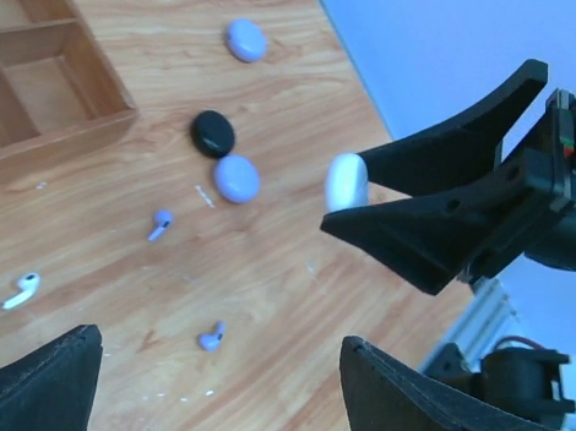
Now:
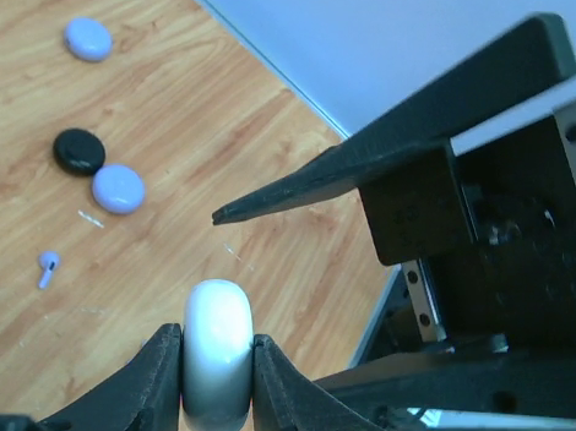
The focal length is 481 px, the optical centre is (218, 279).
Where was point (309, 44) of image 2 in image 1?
[422, 114]
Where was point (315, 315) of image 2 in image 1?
hidden
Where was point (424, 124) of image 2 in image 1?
moved
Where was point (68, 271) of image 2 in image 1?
[174, 234]
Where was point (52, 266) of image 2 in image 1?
[165, 224]
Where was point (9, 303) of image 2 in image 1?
[119, 243]
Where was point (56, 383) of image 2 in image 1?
[138, 330]
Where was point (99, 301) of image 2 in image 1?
[192, 271]
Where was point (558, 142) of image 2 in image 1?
moved
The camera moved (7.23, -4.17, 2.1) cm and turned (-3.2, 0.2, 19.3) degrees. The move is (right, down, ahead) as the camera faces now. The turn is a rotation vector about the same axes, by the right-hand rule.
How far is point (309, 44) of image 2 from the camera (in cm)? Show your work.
In image 1: (422, 114)
Lens distortion: small
Corrected for the turn = (422, 114) rotated by (3.2, -0.2, -19.3) degrees = (353, 24)
Shift in x = 353 − 309 = 44 px
Pixels from centre = 353 − 218 = 135 px
Depth = (focal length × move right − pixels from centre × move ahead) / shift = (481 × 7.23 − 135 × 2.1) / 44 = (3477.63 − 283.5) / 44 = 3194.13 / 44 = 72.6 cm
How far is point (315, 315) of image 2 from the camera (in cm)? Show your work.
In image 1: hidden, so can't triangulate
Depth ≈ 52.1 cm
